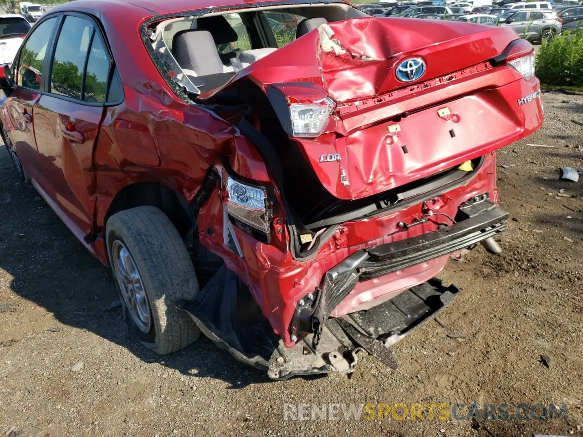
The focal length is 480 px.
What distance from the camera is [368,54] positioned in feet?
6.91

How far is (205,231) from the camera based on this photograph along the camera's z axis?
2359 mm

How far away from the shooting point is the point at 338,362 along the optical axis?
7.81 ft

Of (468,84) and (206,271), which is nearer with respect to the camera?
(468,84)

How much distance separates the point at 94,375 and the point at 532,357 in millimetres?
2434

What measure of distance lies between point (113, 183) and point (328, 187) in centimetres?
160

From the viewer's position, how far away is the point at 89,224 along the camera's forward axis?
3.28 meters

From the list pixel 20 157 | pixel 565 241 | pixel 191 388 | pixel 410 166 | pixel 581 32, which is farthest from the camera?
pixel 581 32

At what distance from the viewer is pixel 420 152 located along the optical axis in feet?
6.96

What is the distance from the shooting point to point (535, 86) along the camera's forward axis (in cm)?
244

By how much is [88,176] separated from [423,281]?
216cm

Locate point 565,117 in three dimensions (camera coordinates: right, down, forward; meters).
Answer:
(3.99, -1.47, 6.93)

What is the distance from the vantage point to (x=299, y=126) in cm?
179

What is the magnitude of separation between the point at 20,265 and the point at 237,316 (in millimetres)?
2425

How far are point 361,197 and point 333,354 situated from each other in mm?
895

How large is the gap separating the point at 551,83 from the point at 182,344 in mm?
9202

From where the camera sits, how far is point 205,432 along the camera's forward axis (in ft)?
7.50

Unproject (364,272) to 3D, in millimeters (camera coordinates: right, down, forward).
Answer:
(354, 266, 2320)

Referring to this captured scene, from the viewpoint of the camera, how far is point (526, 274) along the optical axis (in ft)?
10.9

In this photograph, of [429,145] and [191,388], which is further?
[191,388]

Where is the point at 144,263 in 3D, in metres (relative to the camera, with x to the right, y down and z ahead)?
(-0.78, 0.24, 2.52)

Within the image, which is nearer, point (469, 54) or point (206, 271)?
point (469, 54)

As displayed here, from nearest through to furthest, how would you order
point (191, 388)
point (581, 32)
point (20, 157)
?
point (191, 388) → point (20, 157) → point (581, 32)
